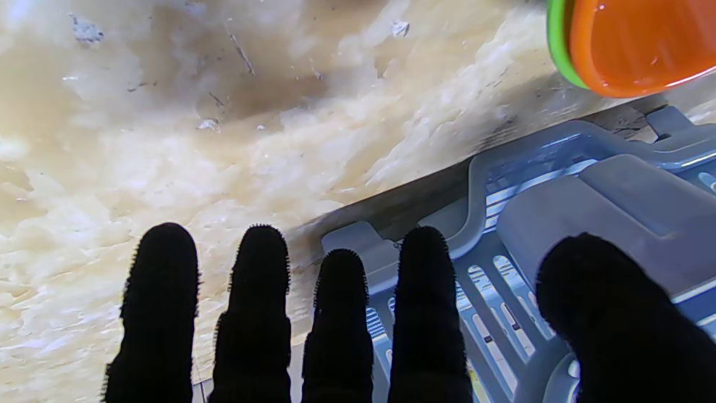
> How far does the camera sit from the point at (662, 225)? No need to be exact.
Depth: 22 cm.
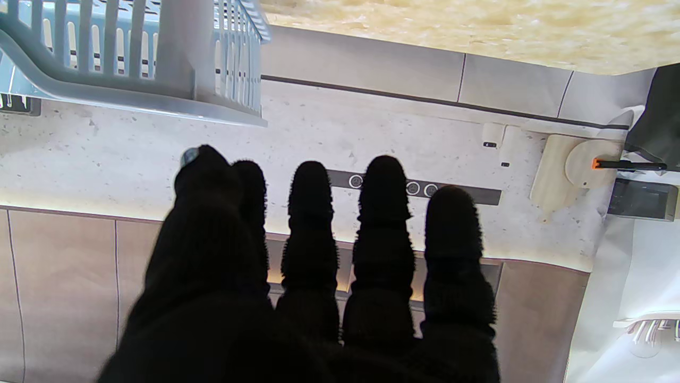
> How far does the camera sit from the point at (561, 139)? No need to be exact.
Depth: 62 cm.
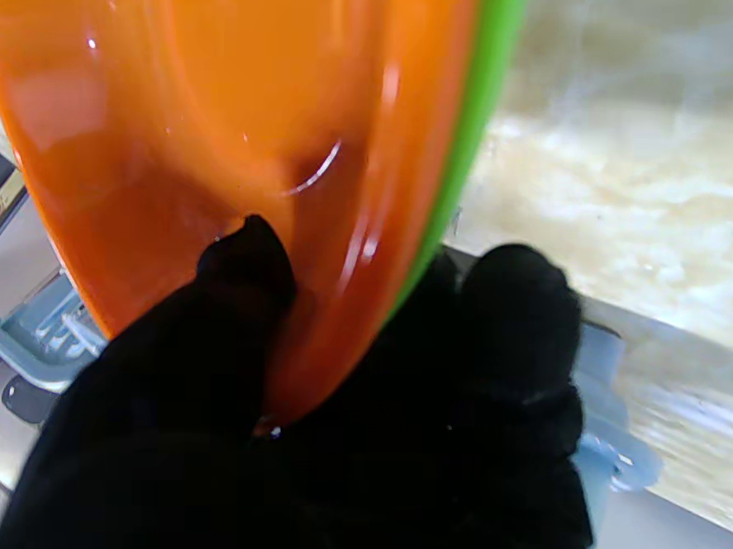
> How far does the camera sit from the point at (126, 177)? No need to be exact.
Depth: 17 cm.
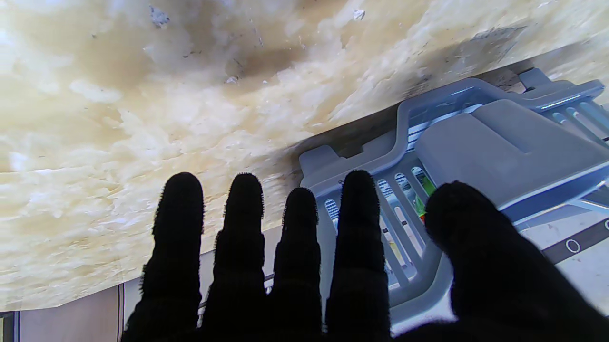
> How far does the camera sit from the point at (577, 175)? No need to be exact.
Depth: 18 cm.
